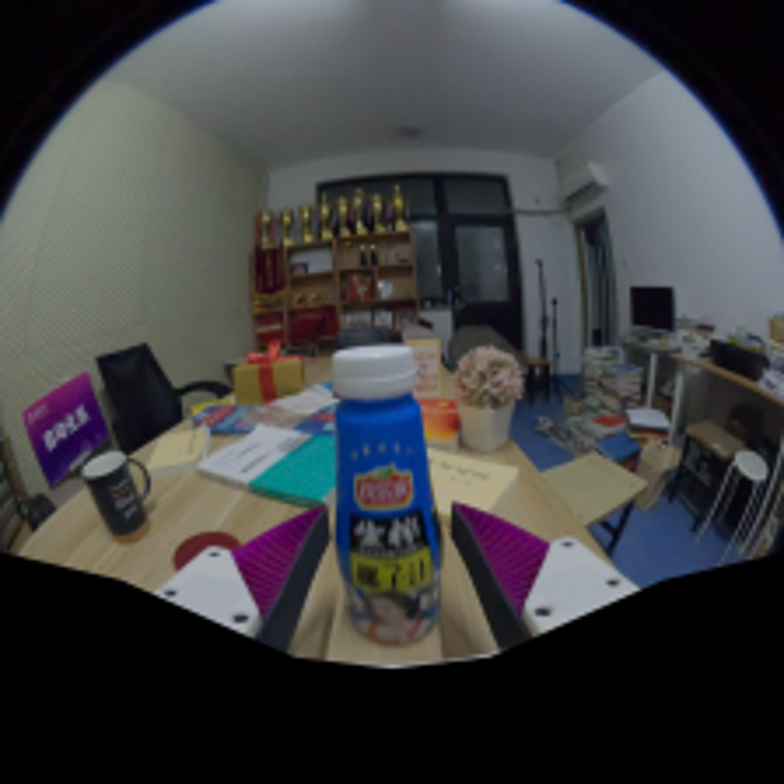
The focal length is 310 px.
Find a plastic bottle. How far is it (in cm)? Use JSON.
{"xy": [386, 533], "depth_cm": 13.9}
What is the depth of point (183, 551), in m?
0.25
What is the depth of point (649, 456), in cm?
116.0
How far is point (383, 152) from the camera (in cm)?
284.5
